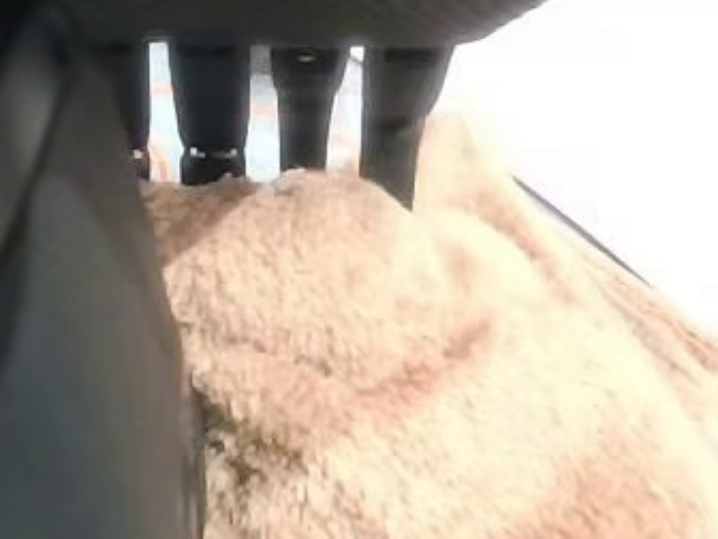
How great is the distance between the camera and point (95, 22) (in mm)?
65

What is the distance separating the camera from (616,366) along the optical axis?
0.434 feet

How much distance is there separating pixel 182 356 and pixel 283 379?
0.047ft

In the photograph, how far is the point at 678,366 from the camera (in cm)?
17.1

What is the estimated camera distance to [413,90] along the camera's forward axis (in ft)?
0.41

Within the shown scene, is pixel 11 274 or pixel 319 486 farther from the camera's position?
pixel 319 486

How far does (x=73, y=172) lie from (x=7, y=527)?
4.0 cm

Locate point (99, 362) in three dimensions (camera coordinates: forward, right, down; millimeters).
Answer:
(63, -26, 9)

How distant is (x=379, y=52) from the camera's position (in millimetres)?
119

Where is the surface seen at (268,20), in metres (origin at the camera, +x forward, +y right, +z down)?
(0.074, -0.011, -0.030)

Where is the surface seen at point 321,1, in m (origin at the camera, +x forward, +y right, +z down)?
(0.071, -0.004, -0.031)

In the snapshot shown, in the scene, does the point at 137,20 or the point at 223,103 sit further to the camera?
the point at 223,103

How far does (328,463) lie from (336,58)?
0.07 m

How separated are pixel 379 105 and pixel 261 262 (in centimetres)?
5.6

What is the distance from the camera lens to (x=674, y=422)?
0.13 m

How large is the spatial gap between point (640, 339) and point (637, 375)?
0.04 m

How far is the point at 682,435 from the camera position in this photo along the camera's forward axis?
0.13 meters

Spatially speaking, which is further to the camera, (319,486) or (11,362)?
(319,486)

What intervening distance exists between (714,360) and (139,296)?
155 millimetres

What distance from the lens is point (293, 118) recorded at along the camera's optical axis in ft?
0.43

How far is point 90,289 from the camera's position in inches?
2.31
